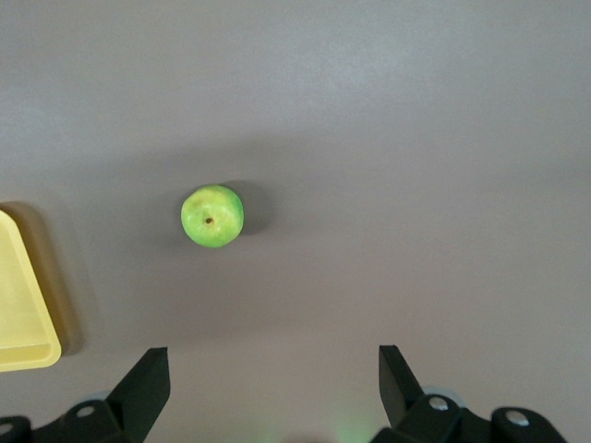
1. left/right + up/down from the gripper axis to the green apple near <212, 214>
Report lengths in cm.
left: 9.2 cm and up: 3.7 cm
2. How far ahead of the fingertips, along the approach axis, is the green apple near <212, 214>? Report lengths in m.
approx. 0.289 m
